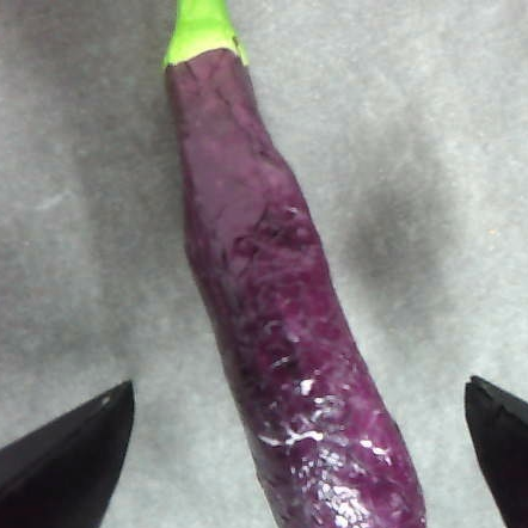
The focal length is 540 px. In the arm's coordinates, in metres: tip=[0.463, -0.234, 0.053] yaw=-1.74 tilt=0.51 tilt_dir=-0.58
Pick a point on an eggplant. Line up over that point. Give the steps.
Eggplant: at (286, 358)
Going straight down, the gripper lands at: (300, 397)
Gap right in the image ≈ -0.006 m
Gap up in the image ≈ 0.009 m
Image right, in the arm's axes = (cos(yaw), sin(yaw)) = (cos(-1.74), sin(-1.74)) = (-0.168, -0.986)
Image up, in the arm's axes = (-sin(yaw), cos(yaw)) = (0.986, -0.168)
Move = gap right × image right + gap up × image up = -0.006 × (-0.168, -0.986) + 0.009 × (0.986, -0.168) = (0.010, 0.004) m
Goal = tip + move = (0.463, -0.234) + (0.010, 0.004) = (0.473, -0.230) m
Distance to move = √(0.010² + 0.004²) = 0.011 m
Already lined up (within 0.02 m)? 0.011 < 0.02, so yes
